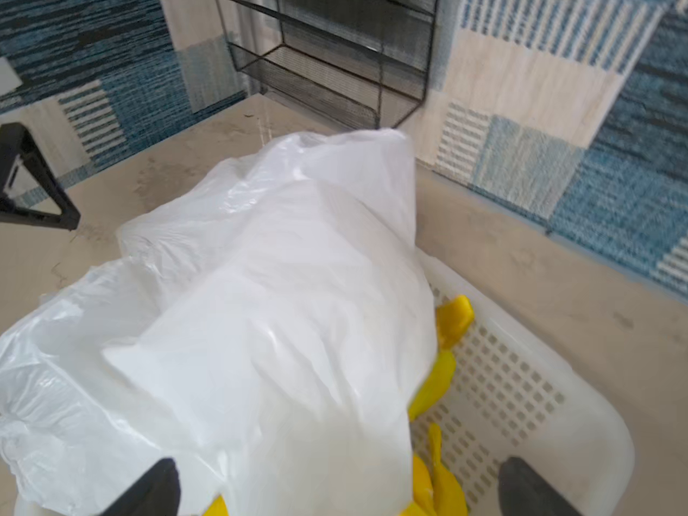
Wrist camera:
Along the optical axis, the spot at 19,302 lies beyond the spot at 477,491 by 12.7cm.
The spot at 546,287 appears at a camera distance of 46.8cm.
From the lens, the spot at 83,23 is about 56.1cm away.
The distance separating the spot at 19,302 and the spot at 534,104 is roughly 70.2cm.
